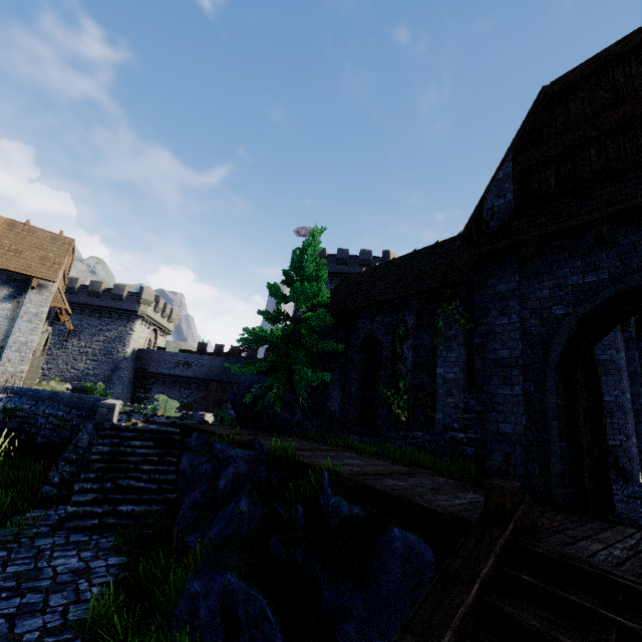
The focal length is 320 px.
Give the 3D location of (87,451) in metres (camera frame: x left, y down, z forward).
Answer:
(6.74, 3.78, 9.27)

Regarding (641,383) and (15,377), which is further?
(15,377)

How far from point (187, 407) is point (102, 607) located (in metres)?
30.5

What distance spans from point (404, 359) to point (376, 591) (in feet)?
30.7

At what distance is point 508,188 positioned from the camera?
7.62m

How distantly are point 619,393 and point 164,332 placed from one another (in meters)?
45.8

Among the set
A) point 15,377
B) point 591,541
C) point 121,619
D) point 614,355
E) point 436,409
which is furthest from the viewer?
point 15,377

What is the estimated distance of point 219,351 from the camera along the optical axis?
37.7 meters

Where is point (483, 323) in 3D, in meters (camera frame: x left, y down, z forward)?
(-3.67, 0.06, 7.27)

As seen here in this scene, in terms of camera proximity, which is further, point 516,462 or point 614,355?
point 614,355

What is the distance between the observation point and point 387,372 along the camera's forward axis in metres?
13.1

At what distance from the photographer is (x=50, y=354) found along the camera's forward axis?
34.4 metres

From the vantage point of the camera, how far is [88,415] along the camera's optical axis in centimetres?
1255

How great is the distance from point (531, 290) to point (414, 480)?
15.0 ft

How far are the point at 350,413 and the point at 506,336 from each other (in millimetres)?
8703

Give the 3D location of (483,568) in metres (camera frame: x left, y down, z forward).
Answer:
(-1.61, 2.46, 3.19)

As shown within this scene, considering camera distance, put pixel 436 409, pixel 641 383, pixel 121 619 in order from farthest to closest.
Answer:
pixel 641 383, pixel 436 409, pixel 121 619

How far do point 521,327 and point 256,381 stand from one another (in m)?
10.6

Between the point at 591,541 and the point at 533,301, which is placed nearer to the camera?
the point at 591,541

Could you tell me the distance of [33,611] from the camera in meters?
4.51

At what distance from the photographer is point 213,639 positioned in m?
3.62

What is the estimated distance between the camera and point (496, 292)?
7215mm

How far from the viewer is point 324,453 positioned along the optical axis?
8.66m
